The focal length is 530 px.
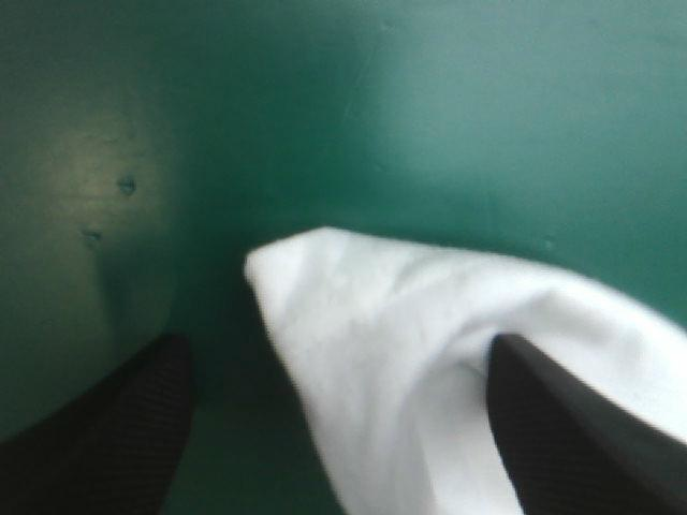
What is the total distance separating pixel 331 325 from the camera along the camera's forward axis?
0.115 meters

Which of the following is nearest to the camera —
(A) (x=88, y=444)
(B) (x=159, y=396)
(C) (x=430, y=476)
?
(A) (x=88, y=444)

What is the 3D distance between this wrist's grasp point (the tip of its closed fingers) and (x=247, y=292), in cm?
2.8

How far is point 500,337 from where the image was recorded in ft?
0.373

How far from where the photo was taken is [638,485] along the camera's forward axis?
0.065 metres

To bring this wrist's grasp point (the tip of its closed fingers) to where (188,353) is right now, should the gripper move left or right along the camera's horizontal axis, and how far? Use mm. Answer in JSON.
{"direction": "left", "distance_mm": 34}

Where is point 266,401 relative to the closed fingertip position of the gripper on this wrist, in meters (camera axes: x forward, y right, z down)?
(0.010, -0.019, 0.010)

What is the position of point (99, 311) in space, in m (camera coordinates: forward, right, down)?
(0.121, -0.054, 0.018)

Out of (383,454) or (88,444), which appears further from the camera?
(383,454)

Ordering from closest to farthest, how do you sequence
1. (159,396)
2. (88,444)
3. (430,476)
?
(88,444) → (159,396) → (430,476)

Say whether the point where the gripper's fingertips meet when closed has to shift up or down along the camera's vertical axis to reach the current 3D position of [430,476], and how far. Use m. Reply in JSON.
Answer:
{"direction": "down", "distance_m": 0.027}

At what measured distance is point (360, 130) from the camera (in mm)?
110

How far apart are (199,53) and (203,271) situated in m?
0.047

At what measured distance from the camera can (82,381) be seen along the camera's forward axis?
0.127m

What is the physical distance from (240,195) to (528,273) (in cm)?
6.4

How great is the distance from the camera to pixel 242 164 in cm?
11.2

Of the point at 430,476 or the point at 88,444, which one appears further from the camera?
the point at 430,476

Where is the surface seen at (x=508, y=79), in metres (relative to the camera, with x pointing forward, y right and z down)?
(0.108, 0.034, -0.031)

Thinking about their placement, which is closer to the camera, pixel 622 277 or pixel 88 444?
pixel 88 444

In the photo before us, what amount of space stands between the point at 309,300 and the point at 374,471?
0.147 ft

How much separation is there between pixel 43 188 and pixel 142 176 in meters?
0.021

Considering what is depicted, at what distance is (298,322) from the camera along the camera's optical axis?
0.376 feet

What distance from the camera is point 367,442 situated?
0.122m

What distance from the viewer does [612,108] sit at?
0.110 meters

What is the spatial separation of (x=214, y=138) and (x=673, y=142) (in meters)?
0.096

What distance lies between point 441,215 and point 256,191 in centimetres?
4.1

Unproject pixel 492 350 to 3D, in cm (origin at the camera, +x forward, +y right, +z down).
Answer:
(11.6, 3.3, 2.6)
